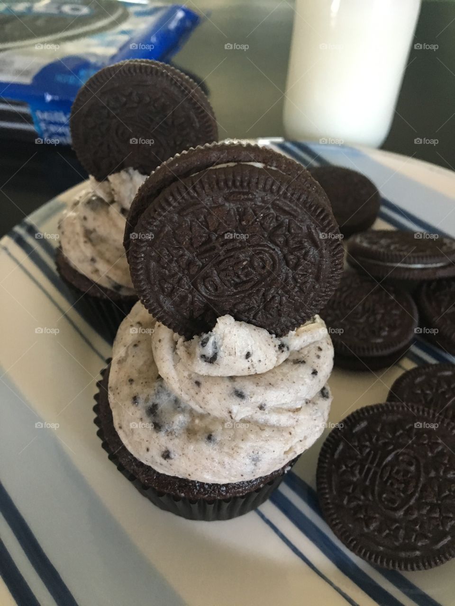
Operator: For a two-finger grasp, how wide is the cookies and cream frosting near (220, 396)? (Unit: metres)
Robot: 0.05
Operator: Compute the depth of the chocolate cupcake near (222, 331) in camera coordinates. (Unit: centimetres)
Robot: 15
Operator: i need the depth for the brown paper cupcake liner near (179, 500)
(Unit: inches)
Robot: 6
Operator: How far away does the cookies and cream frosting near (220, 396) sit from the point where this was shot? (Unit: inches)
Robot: 6
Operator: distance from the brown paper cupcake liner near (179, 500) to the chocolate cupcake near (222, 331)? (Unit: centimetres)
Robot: 4
